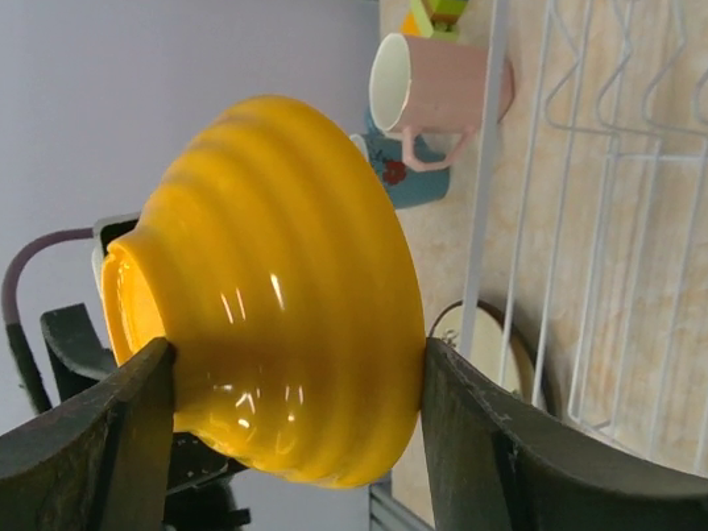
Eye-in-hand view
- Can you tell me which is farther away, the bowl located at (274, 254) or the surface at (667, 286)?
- the surface at (667, 286)
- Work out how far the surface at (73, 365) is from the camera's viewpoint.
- 226mm
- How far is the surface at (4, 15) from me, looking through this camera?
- 662mm
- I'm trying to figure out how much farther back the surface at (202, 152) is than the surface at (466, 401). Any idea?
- 45mm
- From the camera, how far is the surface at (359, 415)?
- 138mm
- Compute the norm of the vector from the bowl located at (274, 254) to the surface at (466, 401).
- 54mm
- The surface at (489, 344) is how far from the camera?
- 535mm
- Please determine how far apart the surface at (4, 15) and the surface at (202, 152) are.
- 697mm
